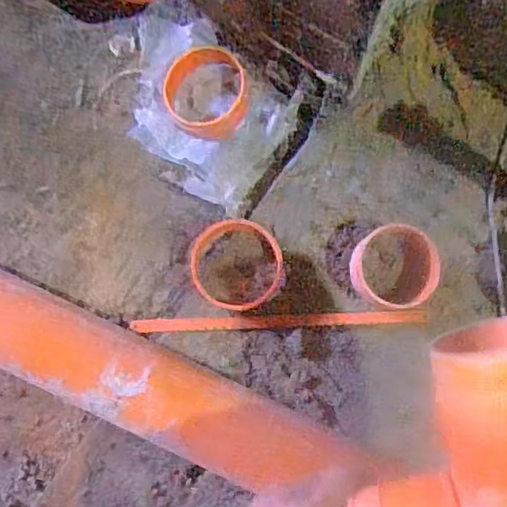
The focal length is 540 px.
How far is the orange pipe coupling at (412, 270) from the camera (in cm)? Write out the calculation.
Edge pixels: (348, 267), (440, 267)
Actual size ≈ 9.4 cm
Size in pixels = 440 - 348 = 92 px
Depth = focal length × actual size / size in pixels = 540 × 9.4 / 92 = 55.2 cm
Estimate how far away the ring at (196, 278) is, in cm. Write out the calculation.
Edge pixels: (189, 265), (284, 265)
Actual size ≈ 9.5 cm
Size in pixels = 284 - 189 = 95 px
Depth = focal length × actual size / size in pixels = 540 × 9.5 / 95 = 54.0 cm
